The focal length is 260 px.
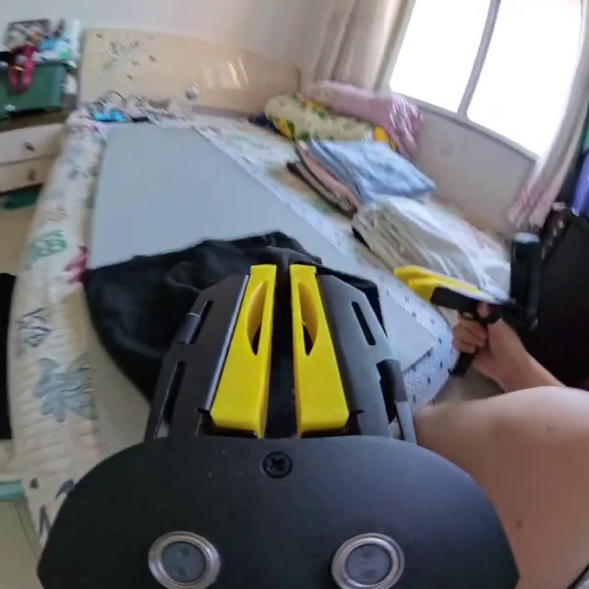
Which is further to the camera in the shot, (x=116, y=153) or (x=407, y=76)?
(x=407, y=76)

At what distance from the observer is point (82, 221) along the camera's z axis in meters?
0.442

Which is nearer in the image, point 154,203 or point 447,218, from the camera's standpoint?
point 154,203

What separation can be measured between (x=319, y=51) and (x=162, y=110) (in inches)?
68.27

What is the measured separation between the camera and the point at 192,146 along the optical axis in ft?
3.221

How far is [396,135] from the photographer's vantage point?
1512 mm

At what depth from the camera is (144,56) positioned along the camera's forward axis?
1.278 metres

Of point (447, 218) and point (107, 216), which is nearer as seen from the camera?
point (107, 216)

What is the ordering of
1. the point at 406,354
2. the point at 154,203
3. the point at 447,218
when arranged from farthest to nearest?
the point at 447,218, the point at 154,203, the point at 406,354

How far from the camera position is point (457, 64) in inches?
52.57

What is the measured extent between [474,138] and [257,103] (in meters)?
2.072

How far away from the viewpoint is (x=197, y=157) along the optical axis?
0.870 meters

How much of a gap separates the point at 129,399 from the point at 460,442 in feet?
1.178

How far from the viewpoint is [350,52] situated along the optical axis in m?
1.667

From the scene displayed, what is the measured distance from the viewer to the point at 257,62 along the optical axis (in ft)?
6.161

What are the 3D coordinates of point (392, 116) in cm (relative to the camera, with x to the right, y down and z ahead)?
(67.6, -116.0, 139.0)

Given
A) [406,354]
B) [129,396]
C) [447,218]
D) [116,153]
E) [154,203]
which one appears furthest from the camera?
[447,218]

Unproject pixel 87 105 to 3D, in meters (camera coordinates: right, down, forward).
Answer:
(-1.509, -1.311, 1.149)

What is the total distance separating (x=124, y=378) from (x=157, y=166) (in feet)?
2.425

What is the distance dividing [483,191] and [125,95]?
2672mm

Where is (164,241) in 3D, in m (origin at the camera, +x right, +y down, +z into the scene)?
(-0.248, -0.097, 0.449)

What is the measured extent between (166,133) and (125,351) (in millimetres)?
1313

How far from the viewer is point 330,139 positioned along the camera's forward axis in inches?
58.43
